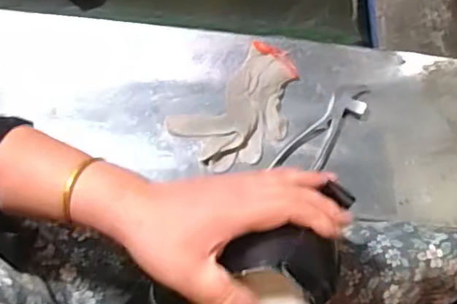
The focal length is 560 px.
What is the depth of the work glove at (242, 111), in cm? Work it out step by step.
Opposite edges: (198, 157), (296, 69)
Actual span ≈ 15.5 cm
Apparent span = √((296 - 198)² + (157 - 69)²) = 132 px
Depth = focal length × actual span / apparent span = 560 × 15.5 / 132 = 65.8 cm
